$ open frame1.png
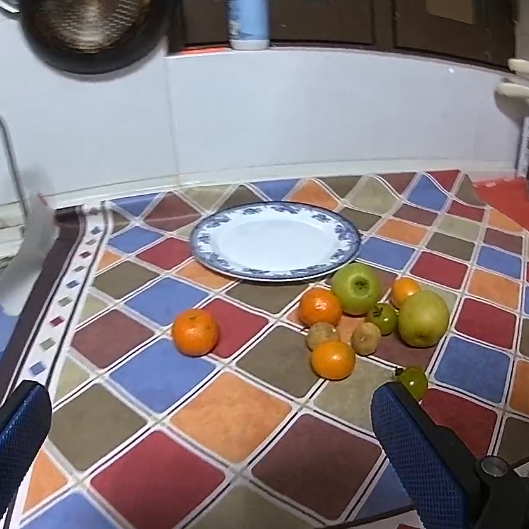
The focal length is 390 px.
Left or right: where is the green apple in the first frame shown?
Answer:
Right.
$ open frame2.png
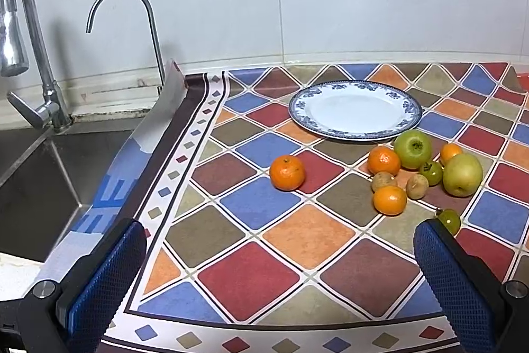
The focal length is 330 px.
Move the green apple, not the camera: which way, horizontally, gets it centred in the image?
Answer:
Left.
